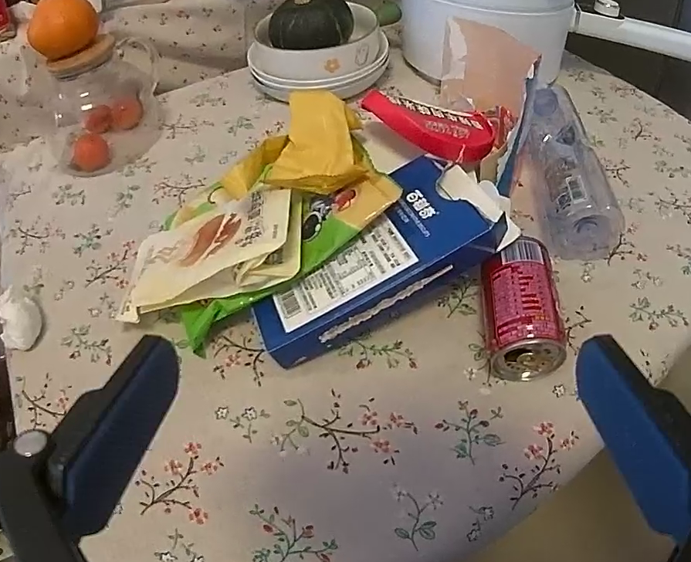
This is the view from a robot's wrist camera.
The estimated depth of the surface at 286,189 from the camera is 316 mm.
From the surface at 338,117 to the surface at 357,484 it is 235 mm.
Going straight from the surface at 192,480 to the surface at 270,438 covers 56 mm.
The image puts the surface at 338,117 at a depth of 309 mm.
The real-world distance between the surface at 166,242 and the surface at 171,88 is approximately 372 mm.
